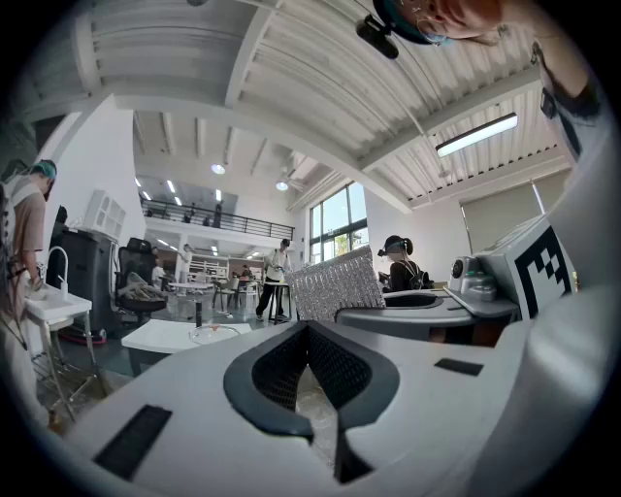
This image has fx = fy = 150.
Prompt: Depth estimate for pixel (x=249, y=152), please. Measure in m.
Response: 5.684 m.

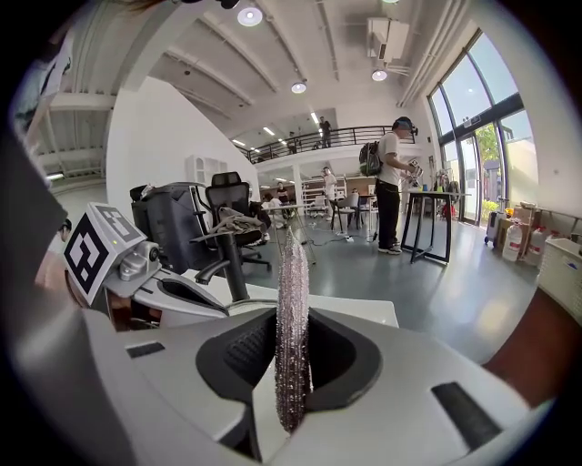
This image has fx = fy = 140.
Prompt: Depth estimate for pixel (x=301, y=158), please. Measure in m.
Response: 5.308 m.

